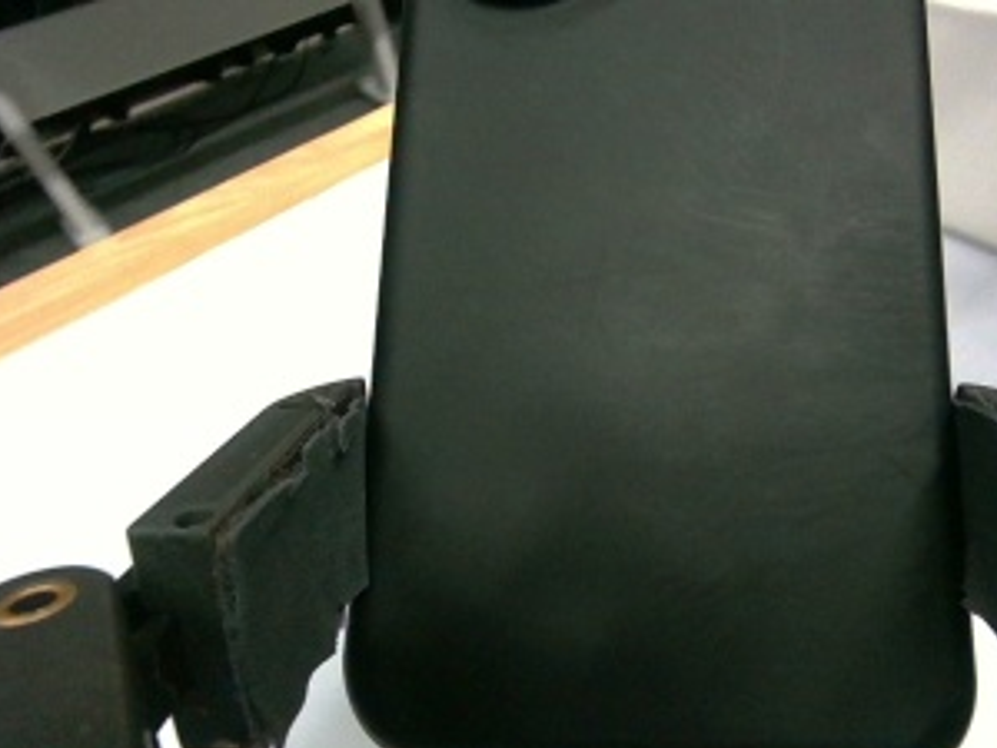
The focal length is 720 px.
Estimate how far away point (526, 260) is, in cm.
9.6
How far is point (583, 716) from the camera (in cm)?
8.6
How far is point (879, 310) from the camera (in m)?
0.092
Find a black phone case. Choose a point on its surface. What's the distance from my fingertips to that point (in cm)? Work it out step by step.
Where the fingertips would meet: at (649, 447), depth ≈ 11.4 cm
Black phone case: at (659, 603), depth ≈ 8.8 cm
Ahead = object depth - fingertip depth = 8.8 - 11.4 = -2.6 cm
Right of the fingertips ≈ -0.1 cm
Down from the fingertips ≈ 1.7 cm
Distance = √(ahead² + right² + down²) = √((-2.6)² + (-0.1)² + 1.7²) = 3.1 cm
